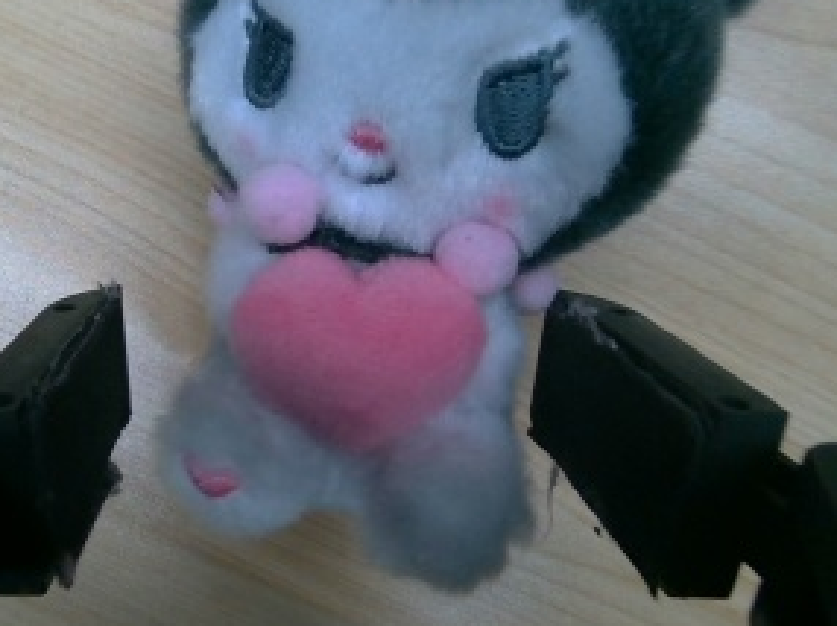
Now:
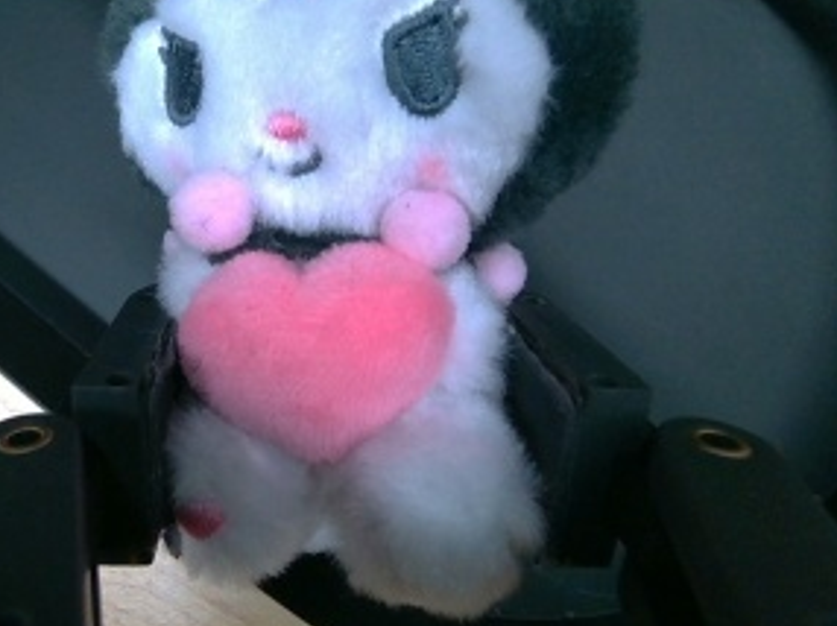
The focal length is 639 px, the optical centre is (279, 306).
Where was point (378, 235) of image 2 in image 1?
moved
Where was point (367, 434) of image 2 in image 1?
moved
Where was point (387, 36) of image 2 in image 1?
moved
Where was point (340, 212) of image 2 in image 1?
moved
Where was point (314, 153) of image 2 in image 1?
moved
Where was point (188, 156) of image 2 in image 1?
moved
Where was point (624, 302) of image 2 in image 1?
out of view
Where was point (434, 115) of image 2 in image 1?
moved
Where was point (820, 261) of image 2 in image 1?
out of view
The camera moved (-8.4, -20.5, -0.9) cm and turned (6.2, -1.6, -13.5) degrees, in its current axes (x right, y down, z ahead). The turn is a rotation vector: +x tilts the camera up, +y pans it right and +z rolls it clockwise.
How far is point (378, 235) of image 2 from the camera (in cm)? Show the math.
Same point in image 1: it moved, so can't triangulate
Depth ≈ 7.8 cm
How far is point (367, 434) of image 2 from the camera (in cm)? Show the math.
Same point in image 1: it moved, so can't triangulate
Depth ≈ 7.5 cm
